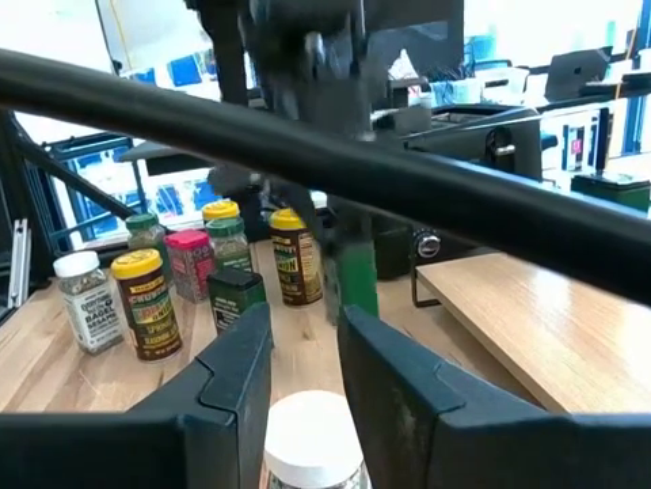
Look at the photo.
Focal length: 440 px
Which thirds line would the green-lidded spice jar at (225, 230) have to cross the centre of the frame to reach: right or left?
Right

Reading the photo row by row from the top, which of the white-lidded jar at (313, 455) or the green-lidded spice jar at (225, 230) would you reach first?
The green-lidded spice jar

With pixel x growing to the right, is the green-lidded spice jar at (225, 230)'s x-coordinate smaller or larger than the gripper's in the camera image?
Smaller

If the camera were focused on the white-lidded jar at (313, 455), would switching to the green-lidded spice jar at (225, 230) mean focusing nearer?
No

